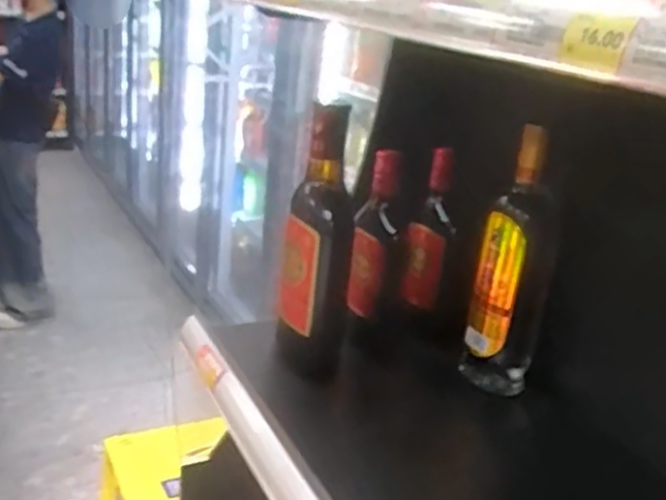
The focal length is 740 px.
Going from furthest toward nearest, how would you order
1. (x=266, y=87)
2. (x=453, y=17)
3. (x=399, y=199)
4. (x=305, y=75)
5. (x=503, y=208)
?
(x=266, y=87) → (x=305, y=75) → (x=399, y=199) → (x=503, y=208) → (x=453, y=17)

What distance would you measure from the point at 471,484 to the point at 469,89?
381 millimetres

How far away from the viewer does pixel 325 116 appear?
65.7 cm

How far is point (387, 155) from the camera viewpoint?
0.727 metres

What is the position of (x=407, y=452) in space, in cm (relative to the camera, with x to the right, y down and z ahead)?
(7.2, 19.6, 72.3)

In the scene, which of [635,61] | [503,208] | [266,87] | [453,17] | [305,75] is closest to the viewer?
[635,61]

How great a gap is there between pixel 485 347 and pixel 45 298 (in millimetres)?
2227

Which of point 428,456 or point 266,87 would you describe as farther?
point 266,87

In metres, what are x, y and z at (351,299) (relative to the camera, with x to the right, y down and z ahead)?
(0.019, 0.050, 0.747)

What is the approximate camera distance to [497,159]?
2.579 ft

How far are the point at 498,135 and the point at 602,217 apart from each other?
154 millimetres

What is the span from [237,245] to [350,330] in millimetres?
2203

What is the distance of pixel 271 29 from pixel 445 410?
1.937 metres

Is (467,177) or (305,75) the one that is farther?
(305,75)

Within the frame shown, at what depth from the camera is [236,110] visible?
110.47 inches

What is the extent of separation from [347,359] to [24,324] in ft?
7.299

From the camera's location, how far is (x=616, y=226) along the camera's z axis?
66.7 cm

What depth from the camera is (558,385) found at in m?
0.702

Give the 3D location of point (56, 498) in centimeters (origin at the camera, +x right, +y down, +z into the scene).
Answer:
(-71.1, 63.9, 189.7)

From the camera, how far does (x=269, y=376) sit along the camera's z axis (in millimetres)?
729

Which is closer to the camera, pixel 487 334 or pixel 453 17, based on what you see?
pixel 453 17

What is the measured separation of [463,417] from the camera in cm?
72.6

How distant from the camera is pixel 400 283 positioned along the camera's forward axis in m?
0.765
